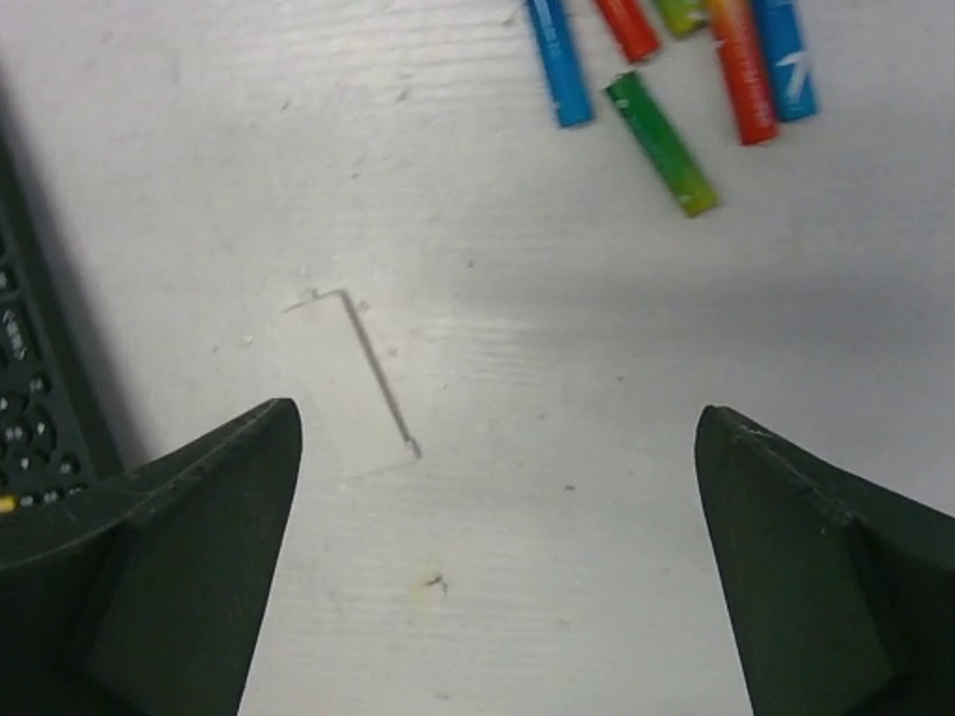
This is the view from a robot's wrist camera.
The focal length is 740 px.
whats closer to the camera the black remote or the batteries The batteries
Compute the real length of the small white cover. 0.062 metres
